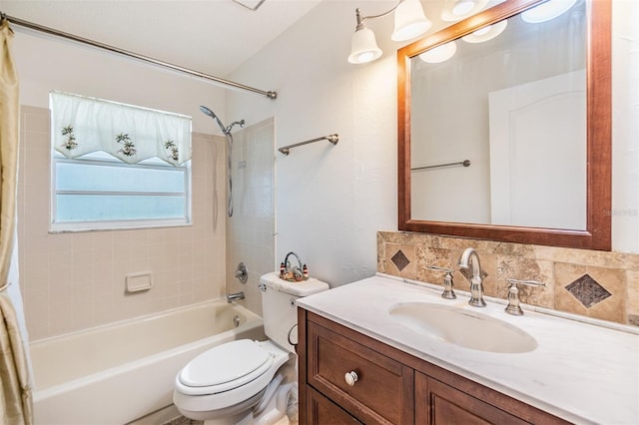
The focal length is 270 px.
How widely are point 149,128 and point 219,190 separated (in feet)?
2.37

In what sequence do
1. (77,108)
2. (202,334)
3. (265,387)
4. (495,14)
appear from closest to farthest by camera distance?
(495,14) < (265,387) < (77,108) < (202,334)

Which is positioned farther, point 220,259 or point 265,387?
point 220,259

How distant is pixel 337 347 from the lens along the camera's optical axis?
0.82 metres

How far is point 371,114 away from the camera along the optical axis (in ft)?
4.19

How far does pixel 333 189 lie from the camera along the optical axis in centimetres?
147

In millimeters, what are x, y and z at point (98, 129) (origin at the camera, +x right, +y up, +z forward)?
(-1568, 591, 1938)

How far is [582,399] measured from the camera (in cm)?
46

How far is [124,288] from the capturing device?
81.7 inches

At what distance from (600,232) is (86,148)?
8.79 ft

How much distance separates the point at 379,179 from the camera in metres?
1.26

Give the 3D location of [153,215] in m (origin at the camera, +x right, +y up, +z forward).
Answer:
(-1.37, -0.03, 2.26)

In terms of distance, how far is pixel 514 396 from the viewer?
1.60 feet

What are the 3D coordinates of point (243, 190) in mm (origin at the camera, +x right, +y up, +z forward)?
(-641, 188, 2293)

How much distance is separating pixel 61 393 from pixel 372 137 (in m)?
1.88

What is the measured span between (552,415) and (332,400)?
0.57 meters

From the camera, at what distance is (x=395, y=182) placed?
120 centimetres

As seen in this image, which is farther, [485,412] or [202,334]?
[202,334]

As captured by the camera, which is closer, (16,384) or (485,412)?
(485,412)

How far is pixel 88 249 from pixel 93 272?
169 mm

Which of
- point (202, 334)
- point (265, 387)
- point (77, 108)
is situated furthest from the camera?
point (202, 334)

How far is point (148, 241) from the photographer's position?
2178 millimetres

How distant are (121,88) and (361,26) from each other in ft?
6.21
